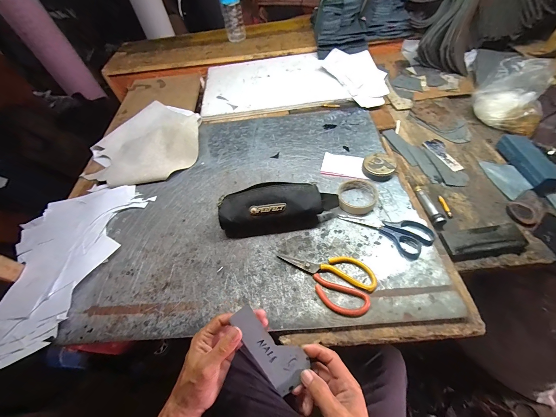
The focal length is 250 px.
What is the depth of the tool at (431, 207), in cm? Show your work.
Edge pixels: (415, 186), (442, 226)
Physical size across the line of sight ≈ 10.4 cm
Size in the image = √((442 - 415)² + (226 - 186)²) = 48 px
Distance from the camera = focal length · physical size / size in the image = 250 · 10.4 / 48 = 54.2 cm
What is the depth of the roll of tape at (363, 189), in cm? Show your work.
Edge pixels: (338, 196), (378, 196)
Physical size across the line of sight ≈ 9.0 cm
Size in the image = 378 - 338 = 40 px
Distance from the camera = focal length · physical size / size in the image = 250 · 9.0 / 40 = 56.2 cm
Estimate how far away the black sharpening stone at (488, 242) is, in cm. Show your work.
Edge pixels: (444, 247), (525, 237)
Physical size across the line of sight ≈ 15.9 cm
Size in the image = √((525 - 444)² + (247 - 237)²) = 82 px
Distance from the camera = focal length · physical size / size in the image = 250 · 15.9 / 82 = 48.5 cm
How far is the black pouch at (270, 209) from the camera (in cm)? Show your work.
Edge pixels: (218, 215), (338, 199)
Physical size across the line of sight ≈ 26.0 cm
Size in the image = √((338 - 218)² + (215 - 199)²) = 121 px
Distance from the camera = focal length · physical size / size in the image = 250 · 26.0 / 121 = 53.7 cm
